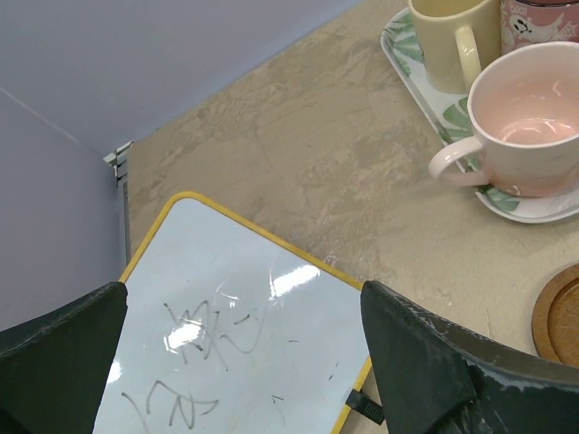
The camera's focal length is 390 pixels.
* **jaw tips to the yellow cup seen at (457, 28) forward along the tool axis (mm):** 260
* **required lateral move for the yellow cup seen at (457, 28):** right
* **the dark brown coaster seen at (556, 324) separation from fingertips (mm):** 260
* **the pink cup seen at (540, 8) distance to camera (mm):** 263
* **the pink cup seen at (540, 8) side relative to gripper (left/right):** right
